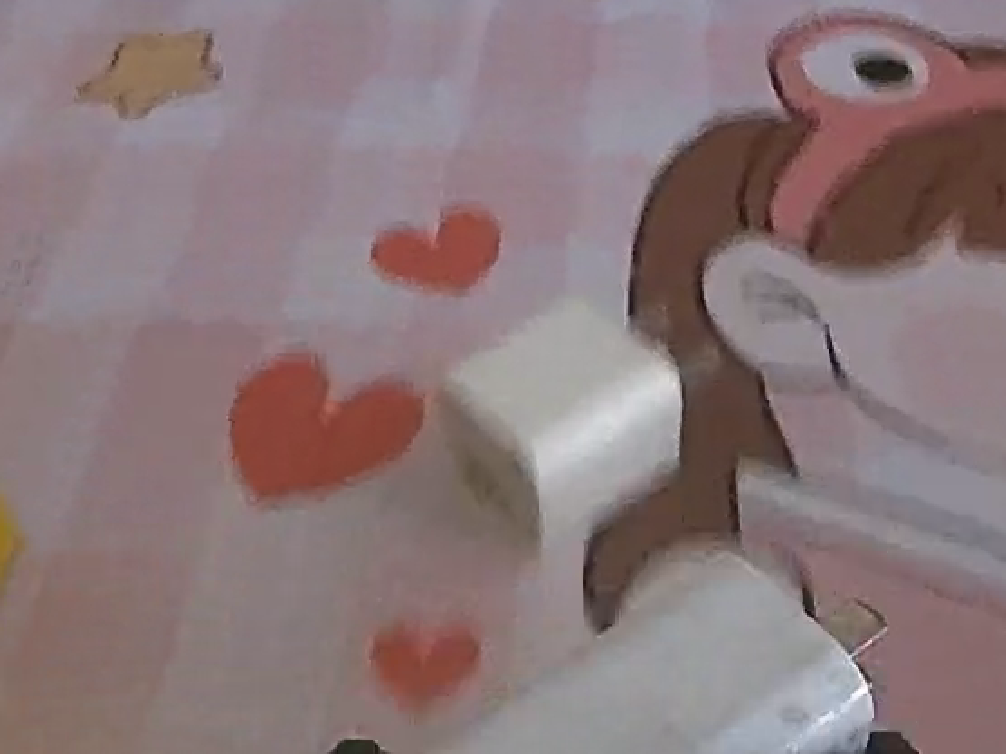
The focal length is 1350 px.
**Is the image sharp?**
No, it's somewhat blurry

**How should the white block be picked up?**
Grip opposite sides gently

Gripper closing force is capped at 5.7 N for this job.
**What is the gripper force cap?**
The gripper force is capped at 5.7 N.

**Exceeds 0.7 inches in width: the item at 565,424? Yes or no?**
yes

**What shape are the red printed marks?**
Hearts

